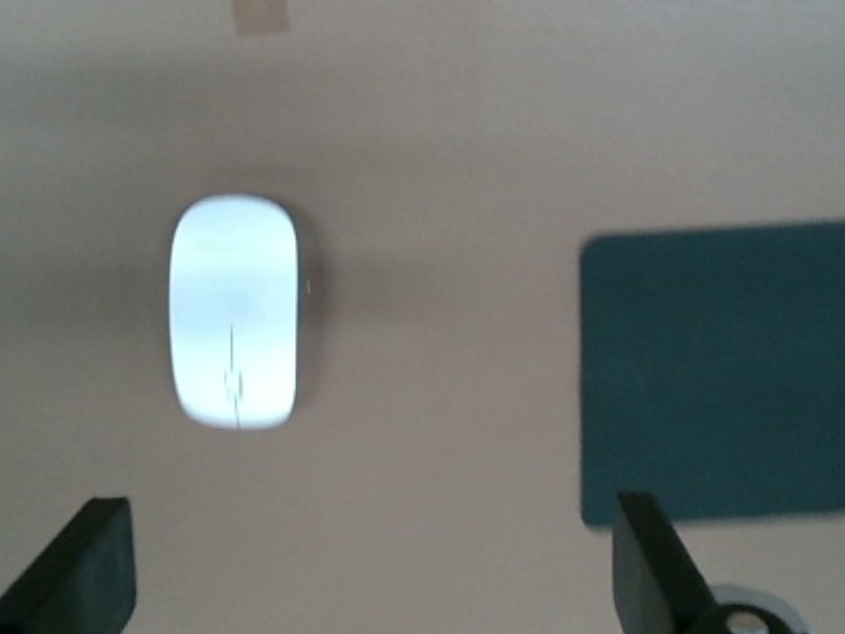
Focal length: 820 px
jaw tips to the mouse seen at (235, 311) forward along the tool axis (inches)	8.5
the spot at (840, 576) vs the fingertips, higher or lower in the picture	lower
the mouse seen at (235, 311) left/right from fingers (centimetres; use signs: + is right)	-8.0
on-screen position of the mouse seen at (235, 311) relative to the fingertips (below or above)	above
